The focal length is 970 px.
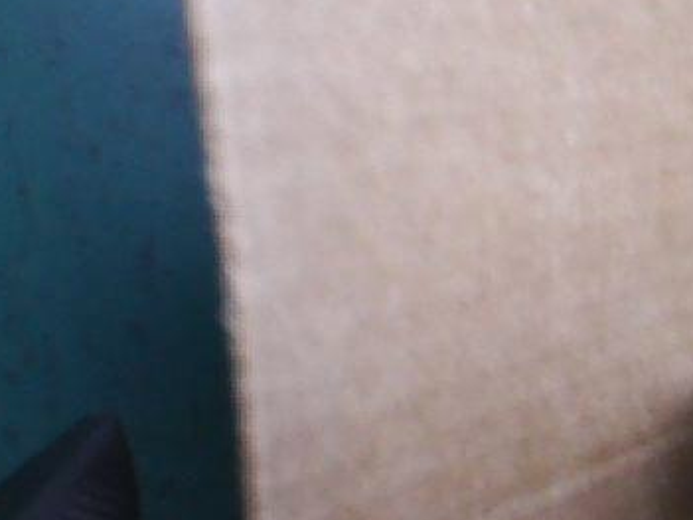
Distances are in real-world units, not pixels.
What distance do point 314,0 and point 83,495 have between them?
5.7 centimetres

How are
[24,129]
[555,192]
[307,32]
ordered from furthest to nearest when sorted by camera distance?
[24,129], [555,192], [307,32]

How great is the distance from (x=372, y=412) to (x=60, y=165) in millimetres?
121

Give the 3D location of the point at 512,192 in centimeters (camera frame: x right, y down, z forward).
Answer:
(1.7, -0.7, 9.7)

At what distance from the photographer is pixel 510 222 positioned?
97 millimetres

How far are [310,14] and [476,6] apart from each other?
0.064 ft

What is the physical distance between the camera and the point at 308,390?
0.084m

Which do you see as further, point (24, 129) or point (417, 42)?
point (24, 129)

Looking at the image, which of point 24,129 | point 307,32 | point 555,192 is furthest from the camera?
point 24,129

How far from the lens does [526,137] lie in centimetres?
9.7

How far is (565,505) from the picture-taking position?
0.107 metres

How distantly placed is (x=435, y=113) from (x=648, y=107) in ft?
0.112

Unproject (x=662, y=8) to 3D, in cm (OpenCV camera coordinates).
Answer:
(3.7, -2.9, 11.0)

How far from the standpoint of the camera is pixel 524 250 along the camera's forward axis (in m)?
0.099

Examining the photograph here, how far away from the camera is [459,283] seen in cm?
9.3

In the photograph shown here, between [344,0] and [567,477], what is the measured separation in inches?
2.26

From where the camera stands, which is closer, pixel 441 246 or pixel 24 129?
pixel 441 246

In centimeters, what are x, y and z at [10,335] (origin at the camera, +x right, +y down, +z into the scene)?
(-6.5, 1.4, 19.5)

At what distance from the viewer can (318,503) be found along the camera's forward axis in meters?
0.086

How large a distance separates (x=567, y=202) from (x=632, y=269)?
15mm

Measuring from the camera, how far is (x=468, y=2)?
0.297 ft

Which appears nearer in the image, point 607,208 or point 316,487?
point 316,487

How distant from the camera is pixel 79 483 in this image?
10.4 cm
